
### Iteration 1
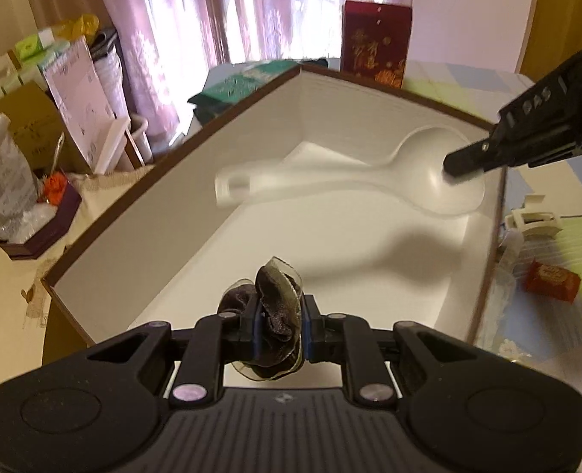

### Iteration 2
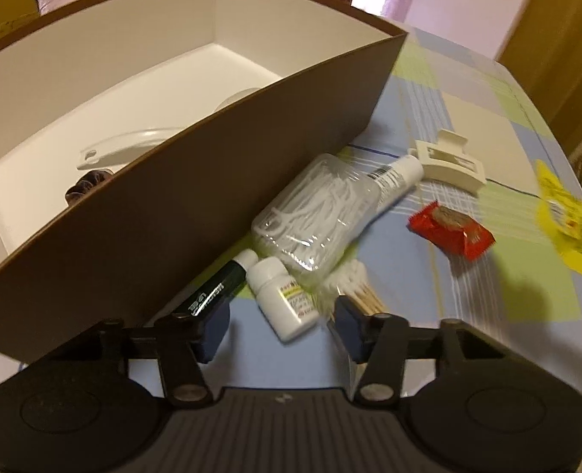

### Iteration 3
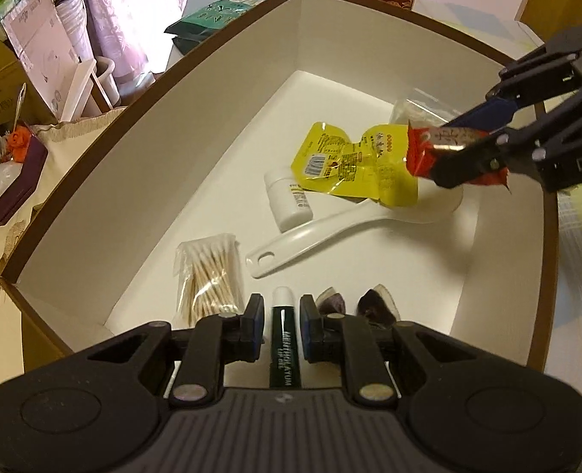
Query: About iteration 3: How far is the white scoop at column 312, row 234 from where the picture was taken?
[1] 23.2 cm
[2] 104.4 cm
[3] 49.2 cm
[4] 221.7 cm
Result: 1
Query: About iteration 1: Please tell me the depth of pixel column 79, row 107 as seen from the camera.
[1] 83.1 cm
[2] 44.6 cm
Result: 1
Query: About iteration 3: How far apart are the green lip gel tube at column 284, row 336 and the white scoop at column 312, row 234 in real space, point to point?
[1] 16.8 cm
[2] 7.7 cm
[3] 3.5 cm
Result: 2
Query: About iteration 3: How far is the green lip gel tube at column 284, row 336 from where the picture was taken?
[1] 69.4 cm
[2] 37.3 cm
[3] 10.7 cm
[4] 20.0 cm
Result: 4
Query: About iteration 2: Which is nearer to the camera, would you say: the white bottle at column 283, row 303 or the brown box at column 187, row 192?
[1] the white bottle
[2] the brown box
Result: 2
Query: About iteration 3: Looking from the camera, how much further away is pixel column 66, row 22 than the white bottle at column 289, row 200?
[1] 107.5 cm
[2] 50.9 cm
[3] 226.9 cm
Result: 2
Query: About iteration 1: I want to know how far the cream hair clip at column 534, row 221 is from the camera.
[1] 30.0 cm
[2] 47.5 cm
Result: 1
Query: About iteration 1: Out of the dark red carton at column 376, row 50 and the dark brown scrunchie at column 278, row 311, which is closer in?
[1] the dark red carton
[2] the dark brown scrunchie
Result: 2
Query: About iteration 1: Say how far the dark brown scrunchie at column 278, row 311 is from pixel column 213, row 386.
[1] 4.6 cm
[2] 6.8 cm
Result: 2
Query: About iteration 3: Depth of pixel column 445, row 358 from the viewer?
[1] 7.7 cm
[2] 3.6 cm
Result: 1
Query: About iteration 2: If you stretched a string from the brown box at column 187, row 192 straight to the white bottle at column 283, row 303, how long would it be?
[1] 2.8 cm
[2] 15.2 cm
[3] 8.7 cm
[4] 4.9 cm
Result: 3
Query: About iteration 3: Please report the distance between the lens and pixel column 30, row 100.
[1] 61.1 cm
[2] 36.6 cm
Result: 1
